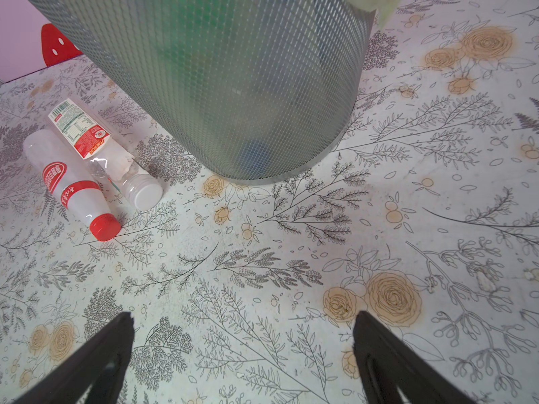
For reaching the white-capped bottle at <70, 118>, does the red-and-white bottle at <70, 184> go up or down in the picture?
Up
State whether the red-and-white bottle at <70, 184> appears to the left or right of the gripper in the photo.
Left
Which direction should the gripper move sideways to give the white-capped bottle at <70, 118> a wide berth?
Right
